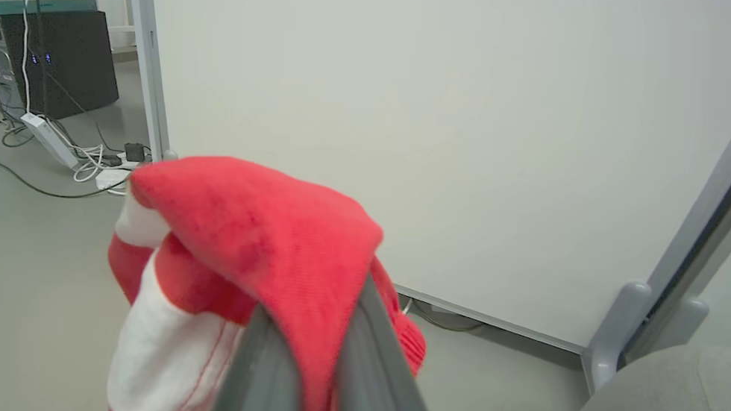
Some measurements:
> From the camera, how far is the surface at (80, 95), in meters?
roughly 1.68m
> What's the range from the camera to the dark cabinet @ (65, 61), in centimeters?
roughly 155cm
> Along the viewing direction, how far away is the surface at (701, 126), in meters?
roughly 0.50m
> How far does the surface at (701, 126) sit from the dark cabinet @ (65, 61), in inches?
roughly 88in
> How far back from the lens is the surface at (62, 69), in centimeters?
roughly 155cm
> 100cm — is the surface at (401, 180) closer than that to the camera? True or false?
true
